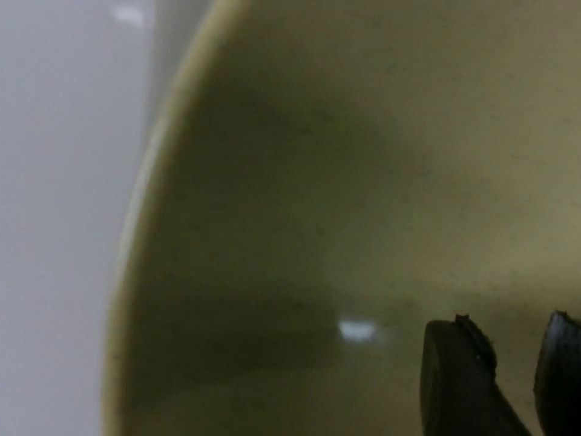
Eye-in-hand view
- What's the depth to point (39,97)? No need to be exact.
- roughly 0.16 m
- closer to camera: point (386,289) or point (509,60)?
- point (509,60)
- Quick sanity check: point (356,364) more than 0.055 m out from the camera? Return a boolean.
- true
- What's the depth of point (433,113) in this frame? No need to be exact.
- roughly 0.12 m
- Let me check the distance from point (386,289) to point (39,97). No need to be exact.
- roughly 0.11 m
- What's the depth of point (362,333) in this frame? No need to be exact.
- roughly 0.14 m
